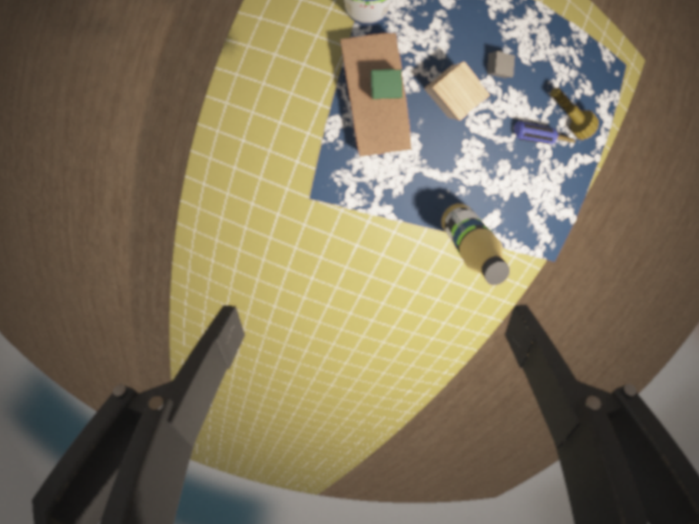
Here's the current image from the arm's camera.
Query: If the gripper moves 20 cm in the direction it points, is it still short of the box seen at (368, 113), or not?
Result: yes
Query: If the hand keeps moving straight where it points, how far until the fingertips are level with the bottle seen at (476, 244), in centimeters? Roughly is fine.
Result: 21 cm
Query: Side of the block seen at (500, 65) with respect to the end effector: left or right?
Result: right
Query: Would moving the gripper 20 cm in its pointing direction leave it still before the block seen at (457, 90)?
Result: yes
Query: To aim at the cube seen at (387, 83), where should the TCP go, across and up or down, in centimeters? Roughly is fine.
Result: 1 cm right, then 9 cm up
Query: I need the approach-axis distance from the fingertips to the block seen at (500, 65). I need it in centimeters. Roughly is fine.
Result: 30 cm
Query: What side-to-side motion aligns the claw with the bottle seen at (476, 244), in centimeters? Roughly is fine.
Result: 12 cm right
